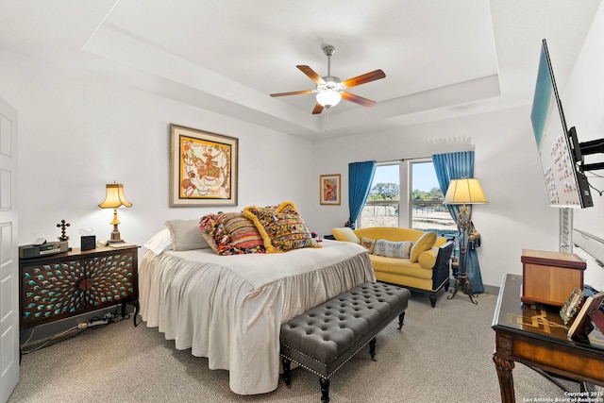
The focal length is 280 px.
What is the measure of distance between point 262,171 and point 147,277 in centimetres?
257

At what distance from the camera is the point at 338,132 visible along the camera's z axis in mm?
5254

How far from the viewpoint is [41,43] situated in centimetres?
240

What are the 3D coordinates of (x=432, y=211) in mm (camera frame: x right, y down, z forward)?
(2124, 169, 4629)

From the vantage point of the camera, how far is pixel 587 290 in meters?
1.45

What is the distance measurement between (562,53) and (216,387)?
3.63 meters

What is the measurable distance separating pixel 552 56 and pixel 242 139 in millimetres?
3730

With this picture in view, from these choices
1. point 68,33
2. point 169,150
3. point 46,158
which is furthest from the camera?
point 169,150

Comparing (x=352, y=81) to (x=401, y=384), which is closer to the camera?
(x=401, y=384)

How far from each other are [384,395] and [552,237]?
10.7 feet

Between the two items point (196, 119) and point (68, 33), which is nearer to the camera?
point (68, 33)

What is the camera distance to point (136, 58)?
2814 mm

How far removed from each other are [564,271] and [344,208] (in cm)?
423

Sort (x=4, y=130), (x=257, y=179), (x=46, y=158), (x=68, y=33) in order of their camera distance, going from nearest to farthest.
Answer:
(x=4, y=130), (x=68, y=33), (x=46, y=158), (x=257, y=179)

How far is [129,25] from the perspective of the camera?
2568mm

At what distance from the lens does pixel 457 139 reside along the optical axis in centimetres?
429

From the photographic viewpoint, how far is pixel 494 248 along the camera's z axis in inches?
158

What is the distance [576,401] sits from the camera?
5.19 feet

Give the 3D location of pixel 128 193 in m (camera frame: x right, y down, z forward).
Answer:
(-2.01, -0.10, 3.30)

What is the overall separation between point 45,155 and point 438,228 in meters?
5.09

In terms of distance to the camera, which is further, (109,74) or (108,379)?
(109,74)

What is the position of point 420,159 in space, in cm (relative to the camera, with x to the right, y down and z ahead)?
(194, -70, 467)

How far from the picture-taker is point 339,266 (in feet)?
8.68
